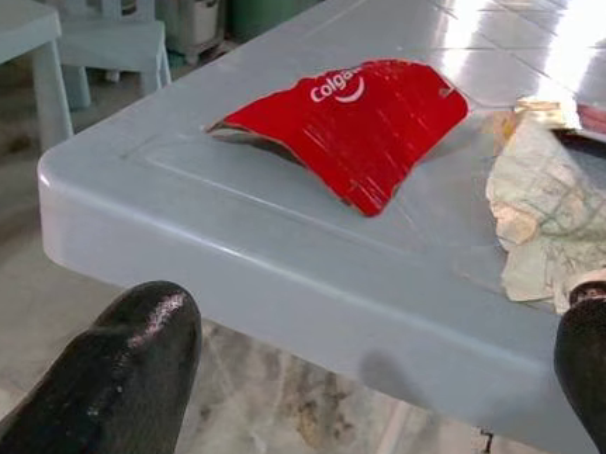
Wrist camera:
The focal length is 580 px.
I want to know how far pixel (439, 353) is from the camera. Roughly is fine. Reply in plain English.
Estimated at 20 cm.
Give me the depth of pixel (38, 28). Roughly is fine. Reply in plain English.
Estimated at 109 cm.
What is the true 3D distance from pixel (38, 28) to pixel (522, 87)? Roughly is fine. Reply in plain English.
I'd say 96 cm.
Next, the distance between pixel (442, 229) and pixel (439, 353). Roughly is fine. Reply in plain English.
Close to 7 cm.
Pixel (243, 193) or pixel (522, 87), which one's closer? Reply in plain English.
Pixel (243, 193) is closest.
What's the distance to pixel (442, 229) from the camera position? Roughly is fine. Reply in plain English.
About 25 cm.
